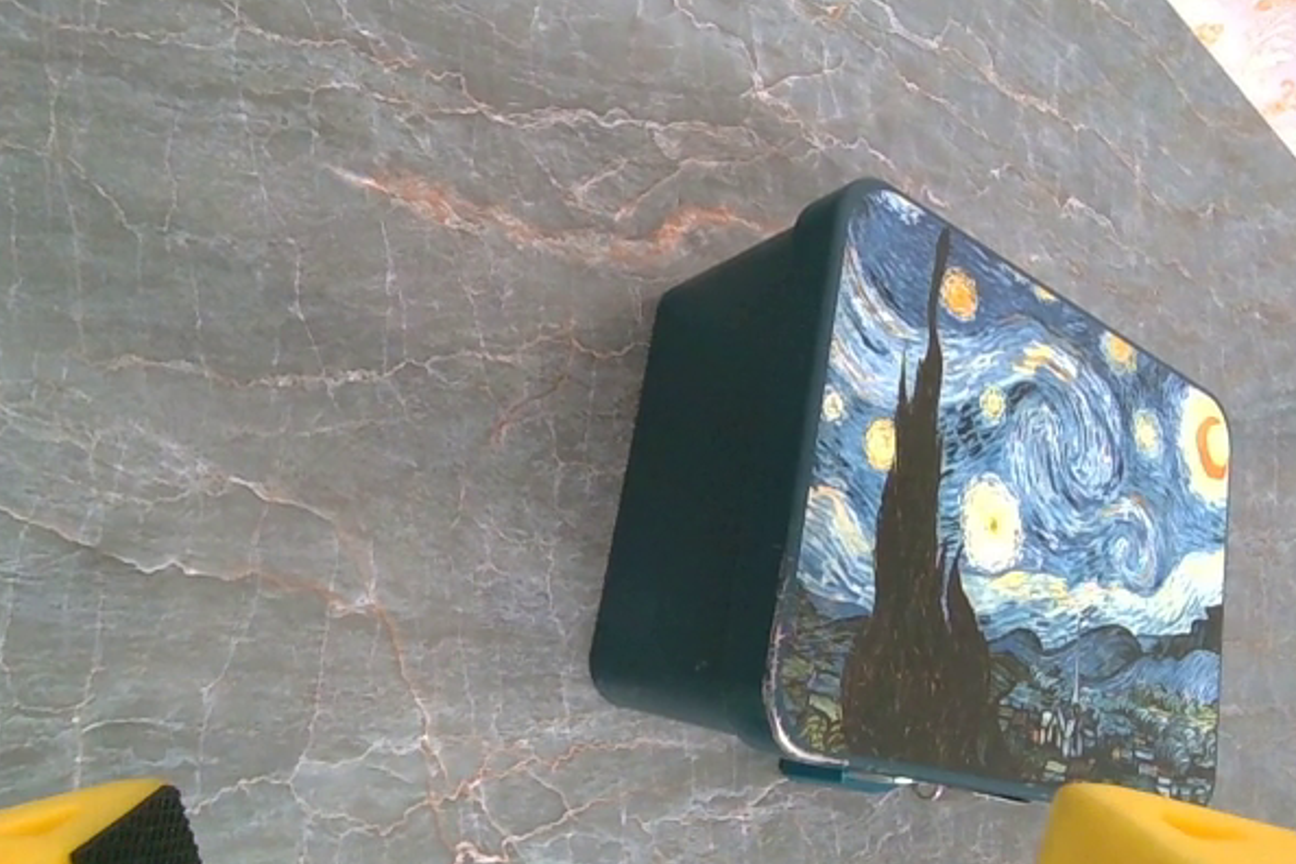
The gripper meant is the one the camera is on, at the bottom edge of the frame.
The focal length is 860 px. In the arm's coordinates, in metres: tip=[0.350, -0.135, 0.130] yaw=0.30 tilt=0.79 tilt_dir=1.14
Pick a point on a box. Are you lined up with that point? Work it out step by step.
Box: at (941, 529)
Going straight down, the gripper lands at: (327, 710)
Gap right in the picture ≈ 0.116 m
Gap up in the picture ≈ 0.039 m
Picture right, in the arm's axes = (cos(yaw), sin(yaw)) = (cos(0.30), sin(0.30)) = (0.955, 0.296)
Picture up, in the arm's axes = (-sin(yaw), cos(yaw)) = (-0.296, 0.955)
Move = gap right × picture right + gap up × picture up = 0.116 × (0.955, 0.296) + 0.039 × (-0.296, 0.955) = (0.099, 0.072) m
Goal = tip + move = (0.350, -0.135) + (0.099, 0.072) = (0.449, -0.063) m
Distance to move = √(0.099² + 0.072²) = 0.122 m
Lined up (within 0.02 m)? 0.122 ≥ 0.02, so no
